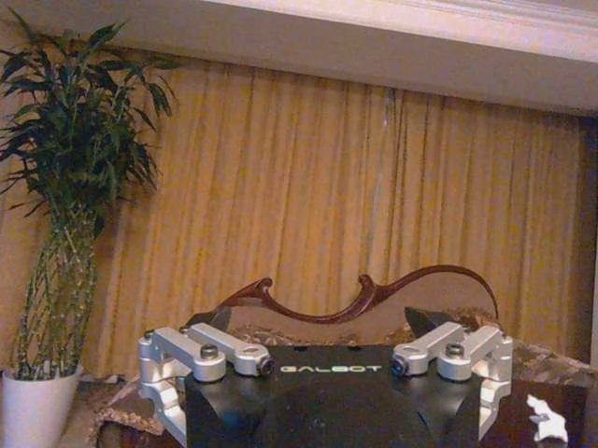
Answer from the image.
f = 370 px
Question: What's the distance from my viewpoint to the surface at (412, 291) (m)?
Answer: 2.097

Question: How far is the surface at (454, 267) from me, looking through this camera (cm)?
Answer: 215.8

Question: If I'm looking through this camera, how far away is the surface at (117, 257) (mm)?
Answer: 2487

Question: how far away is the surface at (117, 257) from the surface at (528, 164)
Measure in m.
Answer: 3.097

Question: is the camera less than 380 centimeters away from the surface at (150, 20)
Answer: Yes.

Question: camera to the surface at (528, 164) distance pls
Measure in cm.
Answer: 280.8

